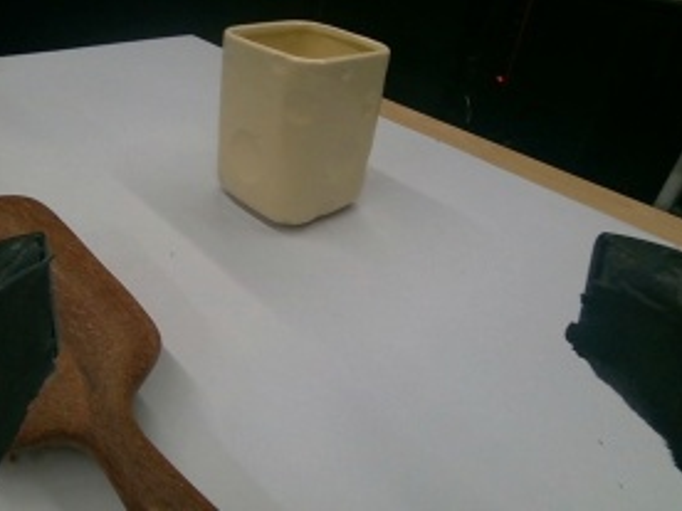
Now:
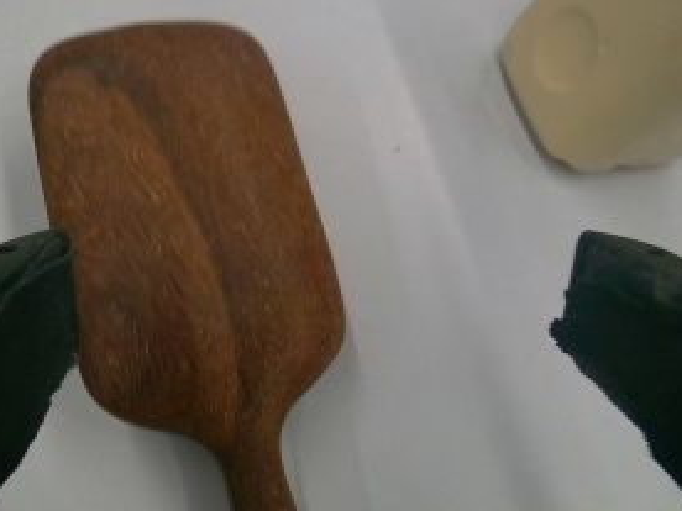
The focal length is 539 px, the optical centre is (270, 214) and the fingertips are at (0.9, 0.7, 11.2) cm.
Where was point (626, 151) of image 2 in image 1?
[315, 199]
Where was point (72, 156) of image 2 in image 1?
out of view
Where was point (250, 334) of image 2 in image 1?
[81, 343]
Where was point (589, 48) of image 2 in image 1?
[253, 145]
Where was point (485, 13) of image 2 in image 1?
[203, 172]
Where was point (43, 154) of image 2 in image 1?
out of view
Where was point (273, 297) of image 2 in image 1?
[92, 319]
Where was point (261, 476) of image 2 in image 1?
[124, 436]
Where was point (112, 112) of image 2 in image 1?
out of view
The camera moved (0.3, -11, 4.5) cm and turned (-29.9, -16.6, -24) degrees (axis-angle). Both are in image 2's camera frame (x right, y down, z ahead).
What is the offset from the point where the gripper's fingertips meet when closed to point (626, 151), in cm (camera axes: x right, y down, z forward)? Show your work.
In image 1: (315, 199)
Lens distortion: small
Without the rotation = (315, 199) rotated by (29.9, 16.6, 24) degrees = (573, -57)
Disparity in y = -57 - 151 = -208 px
Pixels from centre = -57 - 214 = -271 px
Depth = (focal length × move down - pixels from centre × move ahead) / disparity = (539 × (-11) - (-271) × 4.5) / (-208) = (-5929 - (-1219.5)) / (-208) = -4709.5 / (-208) = 22.6 cm
Right of the camera ≈ 15.1 cm
Down from the camera ≈ -2.7 cm
From the fingertips = (right, down, depth) - fingertips = (15.1, -2.7, 22.6) - (0.9, 0.7, 11.2) = (14.2, -3.4, 11.4) cm
Between the fingers? no
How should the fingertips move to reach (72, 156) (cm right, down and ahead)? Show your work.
In image 1: out of view, so can't triangulate
Depth by eye ≈ 15.9 cm
Right of the camera = (x - centre x) × depth / focal length = (72 - 270) × 15.9 / 539 = -5.8 cm
Down from the camera = (y - centre y) × depth / focal length = (156 - 214) × 15.9 / 539 = -1.7 cm
From the fingertips = (right, down, depth) - fingertips = (-5.8, -1.7, 15.9) - (0.9, 0.7, 11.2) = (-6.7, -2.4, 4.7) cm
Between the fingers? no
